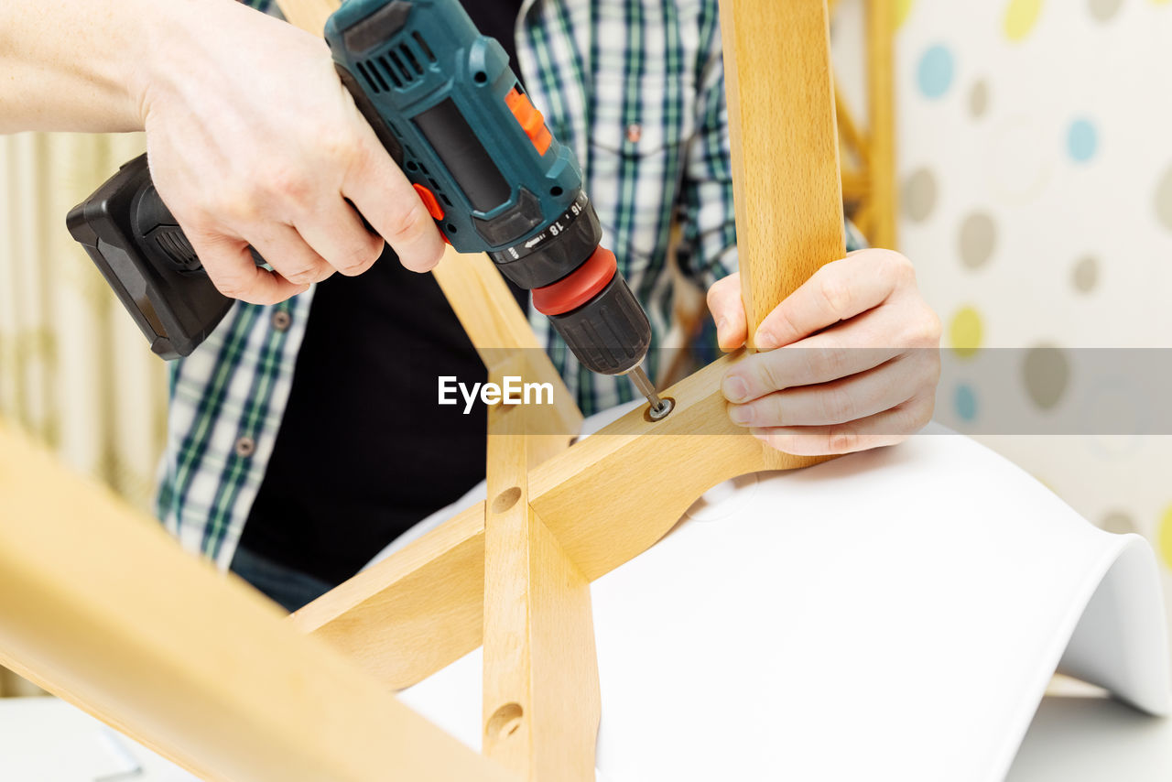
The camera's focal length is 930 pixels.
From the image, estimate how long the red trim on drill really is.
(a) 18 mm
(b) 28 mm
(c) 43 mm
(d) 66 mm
c
